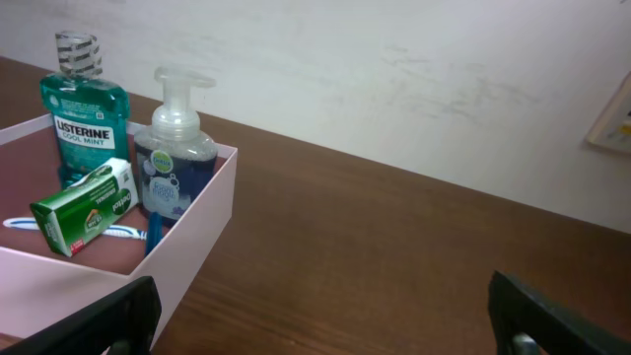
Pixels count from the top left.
gripper centering move for the teal mouthwash bottle @ 86,102	215 millimeters left; 11 millimeters up.
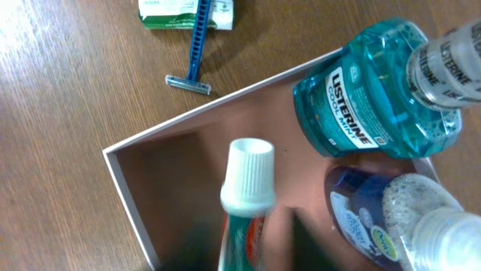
gripper centering move for the teal mouthwash bottle @ 381,102	75 millimeters right; 33 millimeters up.
